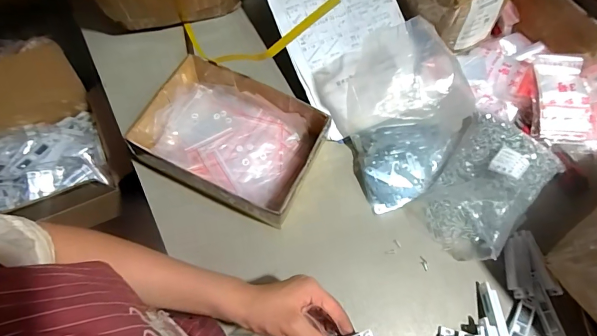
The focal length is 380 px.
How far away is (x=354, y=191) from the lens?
0.61 meters

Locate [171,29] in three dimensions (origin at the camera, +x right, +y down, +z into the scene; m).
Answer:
(-0.231, -0.252, 0.698)

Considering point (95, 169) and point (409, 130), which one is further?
point (95, 169)

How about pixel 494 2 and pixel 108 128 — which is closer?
pixel 494 2

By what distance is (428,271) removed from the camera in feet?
1.81

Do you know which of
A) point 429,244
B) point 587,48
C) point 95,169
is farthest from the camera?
point 95,169

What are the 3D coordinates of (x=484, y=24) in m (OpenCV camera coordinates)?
(0.318, -0.245, 0.655)

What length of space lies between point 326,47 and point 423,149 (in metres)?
0.23

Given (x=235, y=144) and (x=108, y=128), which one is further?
(x=108, y=128)

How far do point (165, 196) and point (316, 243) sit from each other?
0.772 feet

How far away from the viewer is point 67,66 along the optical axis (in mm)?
763

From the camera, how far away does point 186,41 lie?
681 mm

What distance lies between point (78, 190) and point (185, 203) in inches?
8.28

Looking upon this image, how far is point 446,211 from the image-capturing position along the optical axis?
1.929 ft

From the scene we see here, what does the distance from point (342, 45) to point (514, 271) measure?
0.44m

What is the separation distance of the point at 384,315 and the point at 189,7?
0.57 meters

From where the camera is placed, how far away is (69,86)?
2.600 feet

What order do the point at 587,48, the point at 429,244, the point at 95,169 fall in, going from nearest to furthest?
the point at 429,244, the point at 587,48, the point at 95,169

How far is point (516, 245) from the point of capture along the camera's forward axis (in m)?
0.56

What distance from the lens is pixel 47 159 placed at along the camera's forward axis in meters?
0.74

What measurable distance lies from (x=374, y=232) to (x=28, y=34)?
1008 mm

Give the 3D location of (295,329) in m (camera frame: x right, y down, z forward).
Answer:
(-0.003, 0.170, 0.405)

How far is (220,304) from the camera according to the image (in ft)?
1.36
